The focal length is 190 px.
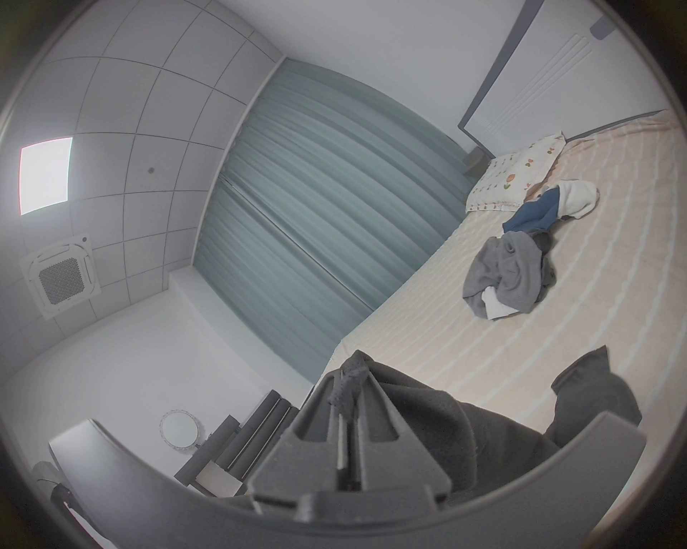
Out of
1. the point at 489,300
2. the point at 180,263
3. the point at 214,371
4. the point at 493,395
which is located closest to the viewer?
the point at 493,395

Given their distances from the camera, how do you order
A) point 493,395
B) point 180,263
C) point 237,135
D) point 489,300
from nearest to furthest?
point 493,395
point 489,300
point 237,135
point 180,263

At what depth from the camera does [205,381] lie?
1.943 meters

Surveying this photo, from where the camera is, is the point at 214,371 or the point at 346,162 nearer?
the point at 346,162

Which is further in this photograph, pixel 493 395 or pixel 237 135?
pixel 237 135

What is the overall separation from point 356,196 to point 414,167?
1.877ft

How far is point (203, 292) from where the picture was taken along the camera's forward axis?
8.163ft

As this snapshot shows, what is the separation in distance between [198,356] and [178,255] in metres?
1.550

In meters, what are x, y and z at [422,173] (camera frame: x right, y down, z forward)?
(0.683, -0.862, 1.392)

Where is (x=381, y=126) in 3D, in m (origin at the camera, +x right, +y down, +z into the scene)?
(0.343, -1.315, 1.355)

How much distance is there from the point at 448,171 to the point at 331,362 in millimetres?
1862

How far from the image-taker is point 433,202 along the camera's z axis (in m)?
1.434

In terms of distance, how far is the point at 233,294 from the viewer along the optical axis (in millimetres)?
2505

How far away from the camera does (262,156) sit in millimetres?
1741

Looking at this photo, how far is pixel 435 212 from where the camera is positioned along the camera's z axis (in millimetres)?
1453

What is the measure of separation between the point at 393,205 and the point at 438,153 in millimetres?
611

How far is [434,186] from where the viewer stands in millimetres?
1396

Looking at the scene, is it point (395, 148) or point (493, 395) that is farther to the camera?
point (395, 148)

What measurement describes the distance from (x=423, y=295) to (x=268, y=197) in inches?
71.99

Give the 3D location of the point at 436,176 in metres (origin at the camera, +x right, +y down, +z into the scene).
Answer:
(0.800, -0.842, 1.365)

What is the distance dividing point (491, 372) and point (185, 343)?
10.767ft

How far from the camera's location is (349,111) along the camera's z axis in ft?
4.513

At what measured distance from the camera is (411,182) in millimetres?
1441
